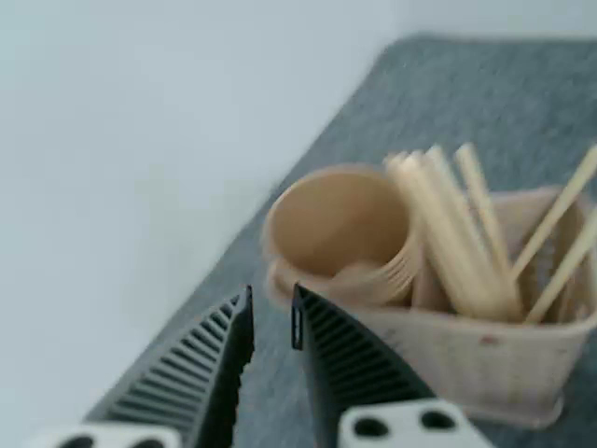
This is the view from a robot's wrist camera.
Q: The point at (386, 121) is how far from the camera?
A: Roughly 650 millimeters
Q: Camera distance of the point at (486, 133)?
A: Roughly 549 millimeters
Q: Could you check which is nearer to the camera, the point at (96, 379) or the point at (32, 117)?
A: The point at (32, 117)
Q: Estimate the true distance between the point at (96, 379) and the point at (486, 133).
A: Roughly 534 millimeters
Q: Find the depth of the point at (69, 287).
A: Roughly 376 millimeters
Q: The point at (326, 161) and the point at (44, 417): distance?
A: Roughly 460 millimeters
